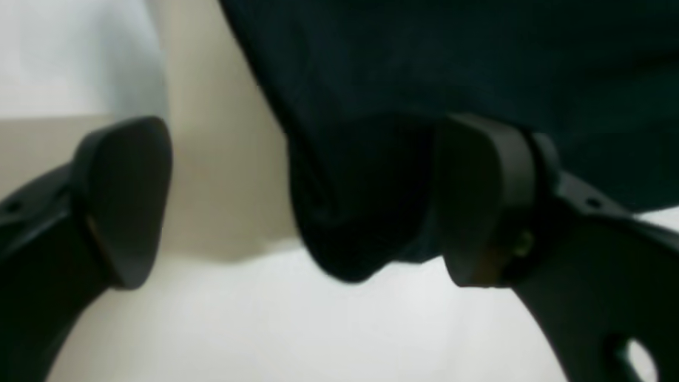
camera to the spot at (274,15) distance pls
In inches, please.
4.0
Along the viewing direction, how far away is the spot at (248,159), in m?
0.128
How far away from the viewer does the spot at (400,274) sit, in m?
0.154
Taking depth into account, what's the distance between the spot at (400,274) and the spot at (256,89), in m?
0.085
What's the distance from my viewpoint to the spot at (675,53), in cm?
13.9
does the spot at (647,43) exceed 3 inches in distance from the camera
yes
